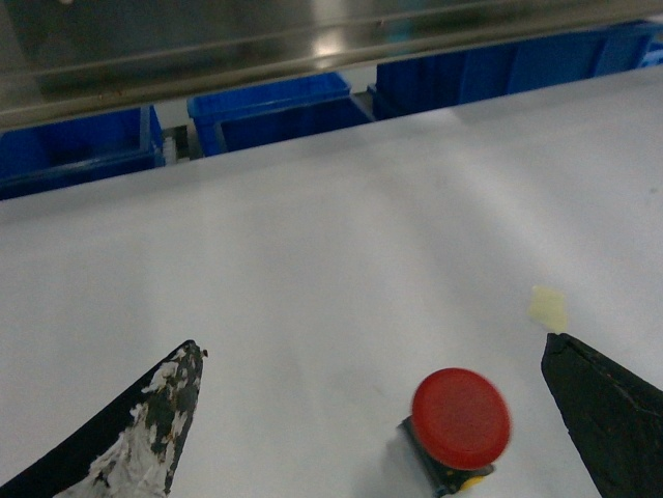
Q: From the viewpoint of this shot, is the red mushroom-capped push-button switch @ (x=461, y=418) under 10 cm away? Answer yes or no.
A: no
Q: Say the depth of point (x=288, y=227). Tell me briefly.
A: Approximately 32.5 cm.
Q: Does point (x=595, y=339) fall at a range of less than 34 cm from the camera? Answer yes or no.
A: yes
Q: Is point (x=59, y=26) in excess of 33 cm from the lens? Answer yes or no.
A: no
